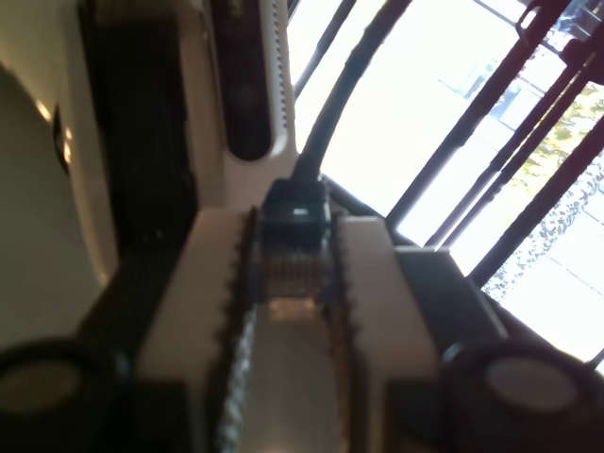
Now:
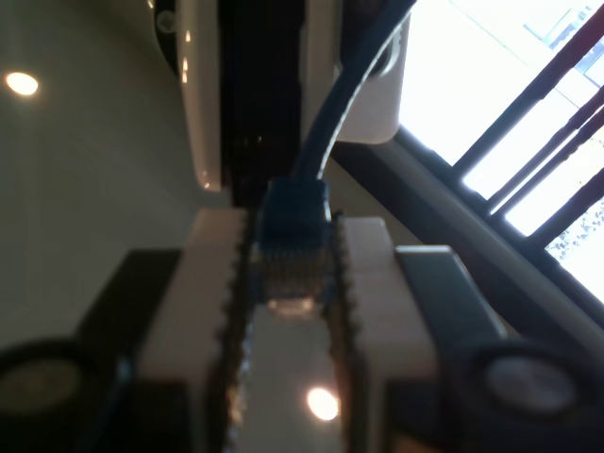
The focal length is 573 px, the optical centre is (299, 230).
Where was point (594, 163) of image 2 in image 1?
[519, 202]
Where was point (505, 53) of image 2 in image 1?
[424, 106]
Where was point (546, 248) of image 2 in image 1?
[486, 289]
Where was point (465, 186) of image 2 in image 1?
[400, 235]
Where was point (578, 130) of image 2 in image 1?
[499, 172]
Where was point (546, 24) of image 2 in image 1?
[458, 76]
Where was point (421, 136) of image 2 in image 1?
[354, 189]
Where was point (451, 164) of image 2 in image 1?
[384, 216]
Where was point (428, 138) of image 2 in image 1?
[361, 190]
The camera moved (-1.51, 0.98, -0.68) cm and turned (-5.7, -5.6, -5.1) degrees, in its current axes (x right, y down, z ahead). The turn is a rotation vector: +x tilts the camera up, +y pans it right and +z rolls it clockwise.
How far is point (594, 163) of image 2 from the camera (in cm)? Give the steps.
In image 1: (519, 202)
Lens distortion: small
Without the rotation = (519, 202) rotated by (5.7, 5.6, 5.1) degrees = (593, 165)
Disparity in y = 165 - 163 = 2 px, too small to triangulate
Depth: about 305.8 cm
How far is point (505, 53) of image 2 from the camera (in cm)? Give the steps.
In image 1: (424, 106)
Lens distortion: small
Without the rotation = (424, 106) rotated by (5.7, 5.6, 5.1) degrees = (502, 55)
Disparity in x = 502 - 505 = -3 px, too small to triangulate
Depth: about 313.5 cm
